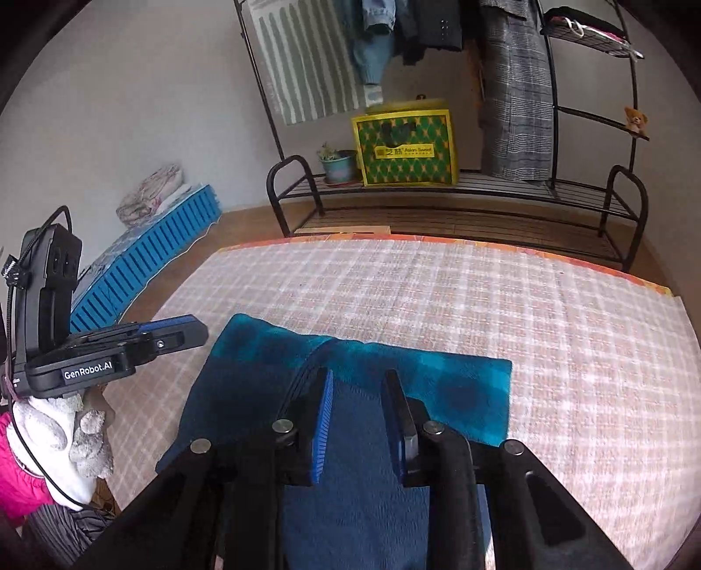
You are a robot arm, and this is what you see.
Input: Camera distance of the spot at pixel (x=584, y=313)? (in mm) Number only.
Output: 275
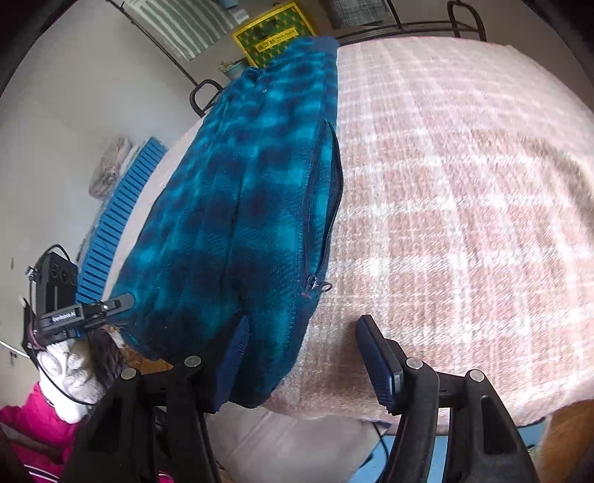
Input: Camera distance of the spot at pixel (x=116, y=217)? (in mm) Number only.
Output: 1413
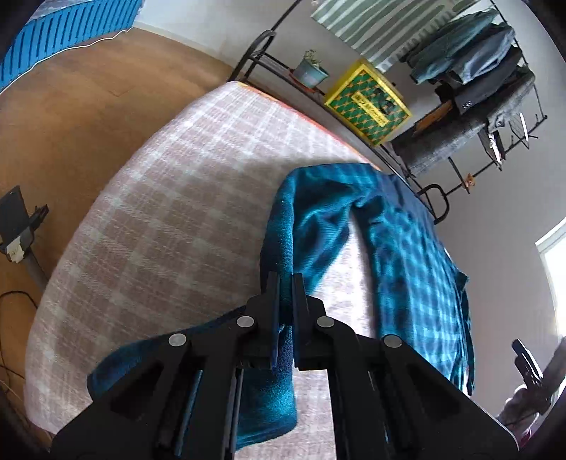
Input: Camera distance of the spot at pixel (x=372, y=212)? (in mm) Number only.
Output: 337
